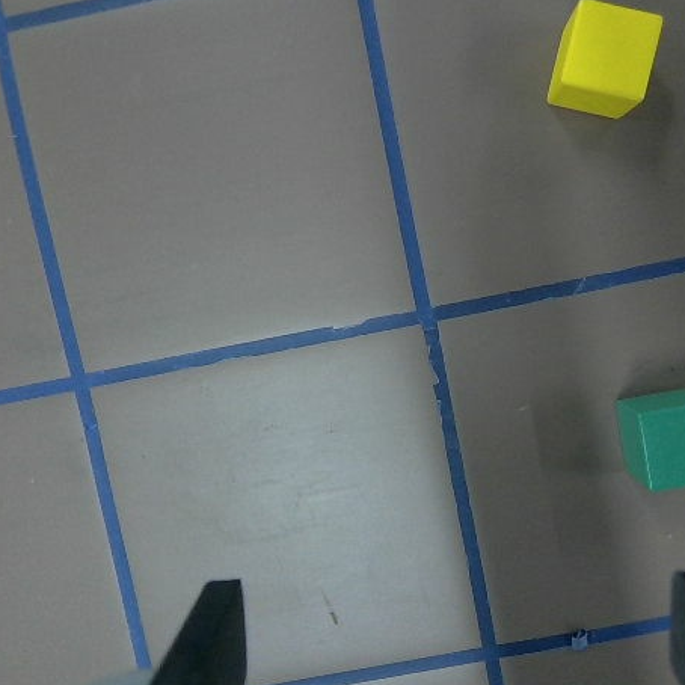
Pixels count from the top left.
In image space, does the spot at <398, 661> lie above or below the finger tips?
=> below
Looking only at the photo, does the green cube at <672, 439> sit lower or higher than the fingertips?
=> higher
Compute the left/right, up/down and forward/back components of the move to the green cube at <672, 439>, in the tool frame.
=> right 151 mm / down 32 mm / forward 261 mm
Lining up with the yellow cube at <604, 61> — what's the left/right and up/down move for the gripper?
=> right 103 mm / up 189 mm
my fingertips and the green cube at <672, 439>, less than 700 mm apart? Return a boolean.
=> true
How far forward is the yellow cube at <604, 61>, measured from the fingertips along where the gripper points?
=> 263 mm
